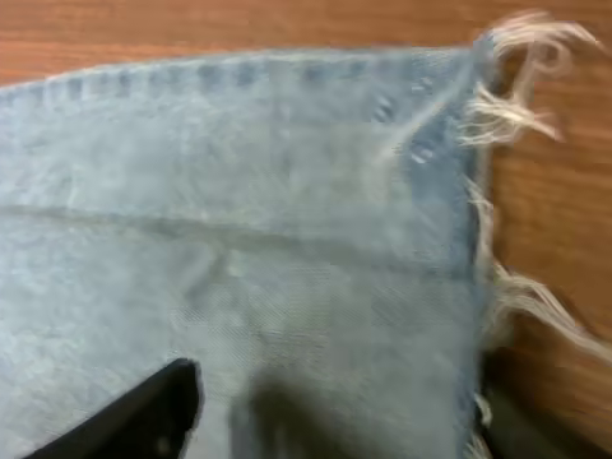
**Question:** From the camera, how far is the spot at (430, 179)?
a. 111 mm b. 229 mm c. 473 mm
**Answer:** a.

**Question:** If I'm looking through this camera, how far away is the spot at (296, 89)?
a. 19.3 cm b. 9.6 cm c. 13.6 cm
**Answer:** c.

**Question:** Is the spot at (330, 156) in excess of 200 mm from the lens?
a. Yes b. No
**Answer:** b.

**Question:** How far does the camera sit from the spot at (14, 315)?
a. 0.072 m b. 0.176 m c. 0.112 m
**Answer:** b.

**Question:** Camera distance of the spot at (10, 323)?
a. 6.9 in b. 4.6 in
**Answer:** a.

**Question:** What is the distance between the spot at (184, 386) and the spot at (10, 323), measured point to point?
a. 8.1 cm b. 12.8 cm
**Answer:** b.

